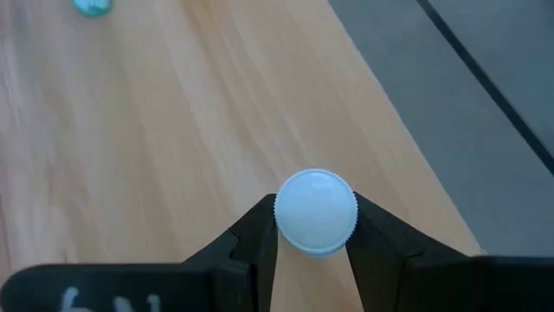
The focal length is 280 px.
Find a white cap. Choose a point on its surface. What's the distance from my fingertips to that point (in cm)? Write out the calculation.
Where the fingertips would meet: at (307, 206), depth: about 10.9 cm
White cap: at (316, 204), depth: about 8.6 cm
Ahead = object depth - fingertip depth = 8.6 - 10.9 = -2.3 cm
Right of the fingertips: about 0.1 cm
Down from the fingertips: about -0.5 cm
Straight-line distance = sqrt(ahead^2 + right^2 + down^2) = sqrt((-2.3)^2 + 0.1^2 + (-0.5)^2) = 2.4 cm
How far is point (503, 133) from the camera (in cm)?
118.5
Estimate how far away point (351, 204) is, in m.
0.086
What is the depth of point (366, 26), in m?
1.339
